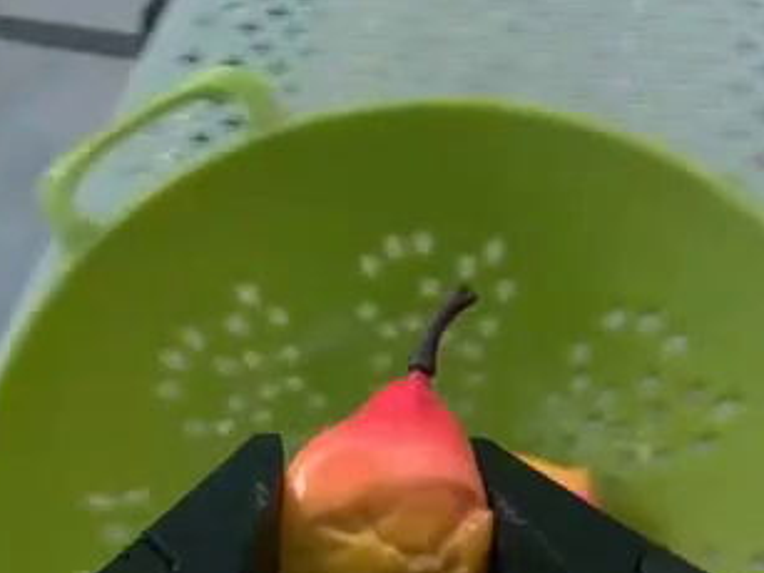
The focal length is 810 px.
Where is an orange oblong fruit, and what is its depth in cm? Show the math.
Position in the image: (384, 539)
Endpoints: (287, 472), (476, 472)
Size in the image = 476 - 287 = 189 px
Physical size: about 2.2 cm
Depth = focal length * physical size / size in the image = 810 * 2.2 / 189 = 9.4 cm
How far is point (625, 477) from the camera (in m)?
0.169
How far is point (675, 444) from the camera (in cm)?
15.9
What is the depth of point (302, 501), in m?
0.091
